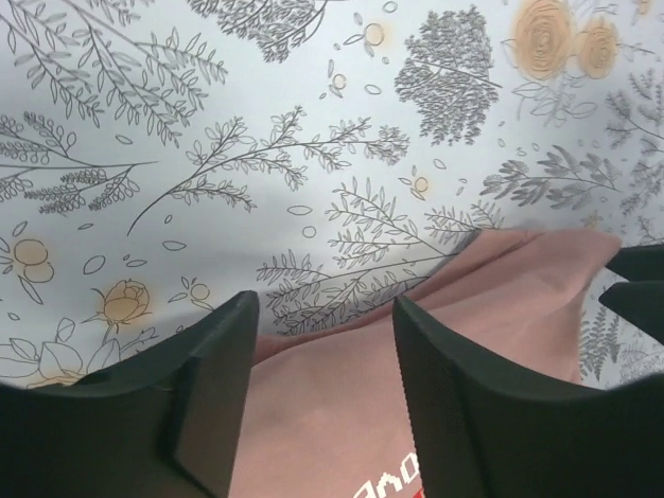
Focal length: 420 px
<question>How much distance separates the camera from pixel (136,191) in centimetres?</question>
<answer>16.0</answer>
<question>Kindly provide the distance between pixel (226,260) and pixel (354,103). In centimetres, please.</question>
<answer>8.9</answer>
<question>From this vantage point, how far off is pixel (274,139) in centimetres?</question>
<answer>17.5</answer>
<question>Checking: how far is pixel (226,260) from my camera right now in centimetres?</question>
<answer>18.0</answer>
